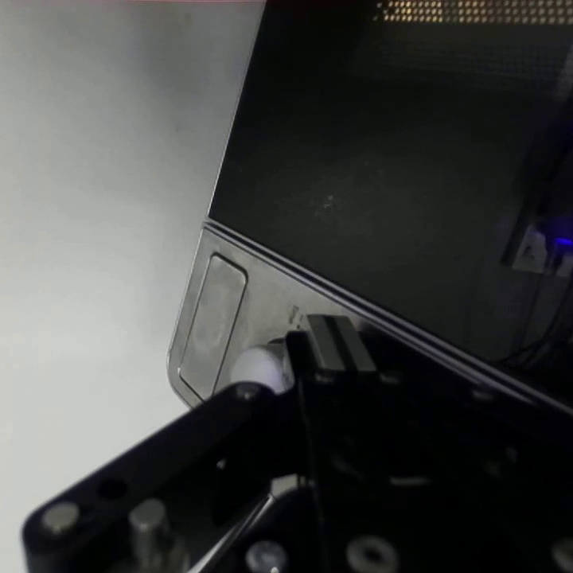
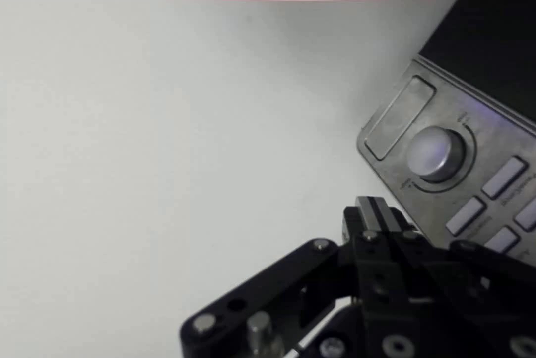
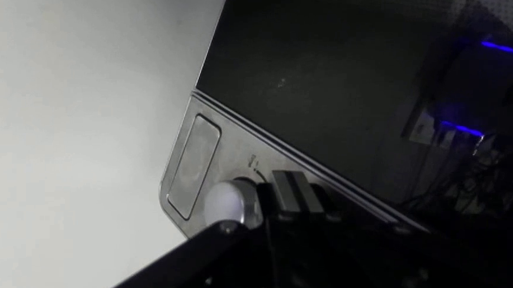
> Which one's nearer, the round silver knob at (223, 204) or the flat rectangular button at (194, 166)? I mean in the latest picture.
The round silver knob.
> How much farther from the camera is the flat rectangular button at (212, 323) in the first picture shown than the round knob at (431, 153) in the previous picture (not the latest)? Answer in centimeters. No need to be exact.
3 centimeters.
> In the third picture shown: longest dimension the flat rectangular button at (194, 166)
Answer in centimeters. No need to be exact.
6 centimeters.
